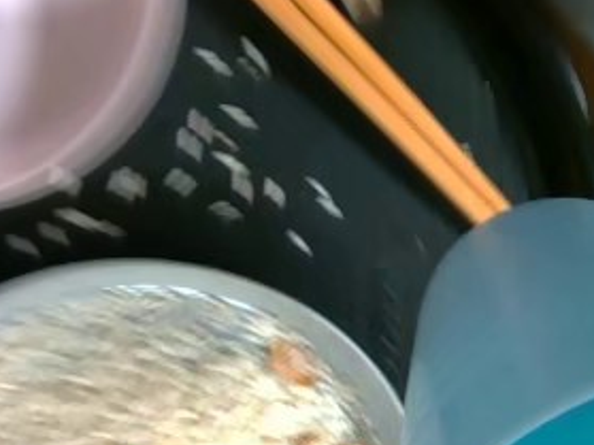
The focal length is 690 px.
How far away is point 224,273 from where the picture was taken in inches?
8.79

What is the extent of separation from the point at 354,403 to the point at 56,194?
119 millimetres

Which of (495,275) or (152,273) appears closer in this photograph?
(495,275)

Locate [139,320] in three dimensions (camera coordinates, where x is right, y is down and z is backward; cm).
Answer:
(-5.0, 3.2, -23.2)

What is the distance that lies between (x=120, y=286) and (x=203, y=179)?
0.140 feet

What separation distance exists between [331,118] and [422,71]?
3.5 centimetres

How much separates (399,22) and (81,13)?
0.098 metres

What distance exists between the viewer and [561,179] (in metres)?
0.238

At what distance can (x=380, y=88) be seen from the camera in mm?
221

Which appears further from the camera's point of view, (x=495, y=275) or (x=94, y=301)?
(x=94, y=301)

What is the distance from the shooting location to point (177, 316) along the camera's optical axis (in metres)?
0.232

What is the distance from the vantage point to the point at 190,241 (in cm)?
23.5

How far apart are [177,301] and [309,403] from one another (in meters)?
0.057

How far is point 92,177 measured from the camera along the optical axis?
232 millimetres

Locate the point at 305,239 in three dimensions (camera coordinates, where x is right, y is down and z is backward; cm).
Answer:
(0.4, 0.6, -23.7)

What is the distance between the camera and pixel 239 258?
9.33 inches

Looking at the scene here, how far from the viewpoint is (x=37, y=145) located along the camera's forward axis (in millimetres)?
229

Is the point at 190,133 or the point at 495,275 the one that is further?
the point at 190,133

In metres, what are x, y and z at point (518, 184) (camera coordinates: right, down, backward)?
(0.079, -0.014, -0.240)

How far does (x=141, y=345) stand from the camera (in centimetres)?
23.3

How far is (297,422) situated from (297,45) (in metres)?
0.126
